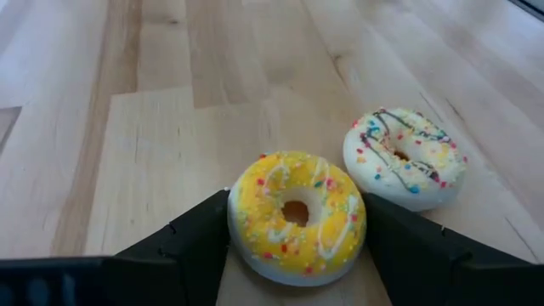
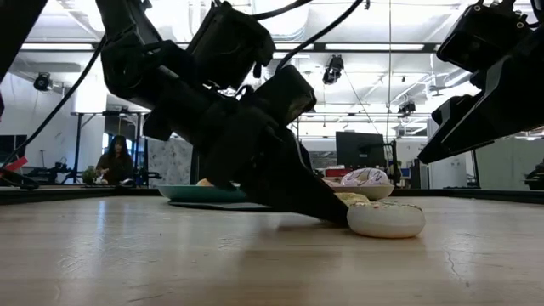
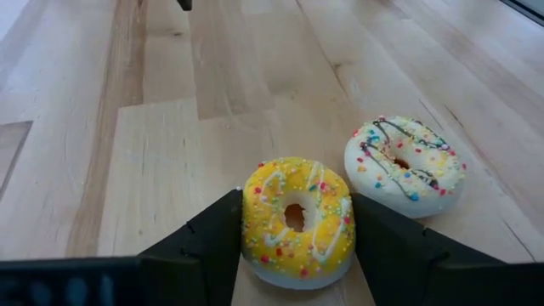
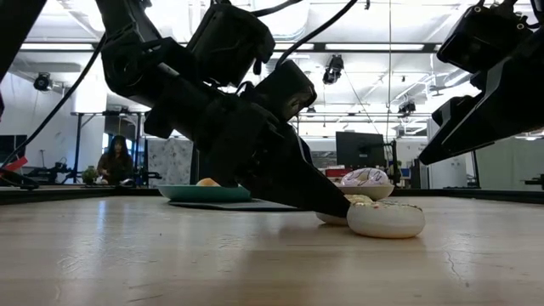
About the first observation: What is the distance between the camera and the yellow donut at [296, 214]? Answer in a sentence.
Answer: The camera sees the yellow donut at [296, 214] at a depth of 0.101 meters.
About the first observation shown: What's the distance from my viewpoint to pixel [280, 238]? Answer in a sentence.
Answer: The distance between the lens and pixel [280, 238] is 0.085 meters.
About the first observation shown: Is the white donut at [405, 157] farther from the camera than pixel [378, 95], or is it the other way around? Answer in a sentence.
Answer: Of the white donut at [405, 157] and pixel [378, 95], the one with the larger depth is pixel [378, 95].
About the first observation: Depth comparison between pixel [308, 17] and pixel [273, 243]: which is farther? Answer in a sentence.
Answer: Comparing pixel [273, 243] and pixel [308, 17], the more distant object is pixel [308, 17].
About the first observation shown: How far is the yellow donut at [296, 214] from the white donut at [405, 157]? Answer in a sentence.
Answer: A straight line from the yellow donut at [296, 214] to the white donut at [405, 157] would be 0.051 meters long.
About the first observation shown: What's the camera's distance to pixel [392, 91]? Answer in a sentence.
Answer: From the lens, pixel [392, 91] is about 0.160 meters away.
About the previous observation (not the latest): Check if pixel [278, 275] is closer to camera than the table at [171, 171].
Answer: yes
